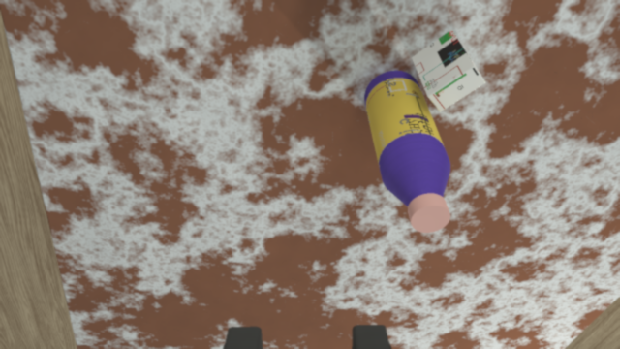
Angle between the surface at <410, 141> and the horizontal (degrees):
90
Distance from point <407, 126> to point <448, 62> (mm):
73
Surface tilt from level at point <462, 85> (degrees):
0
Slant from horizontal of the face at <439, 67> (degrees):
90
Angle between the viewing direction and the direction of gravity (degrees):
41
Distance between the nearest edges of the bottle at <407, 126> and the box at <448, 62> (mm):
10
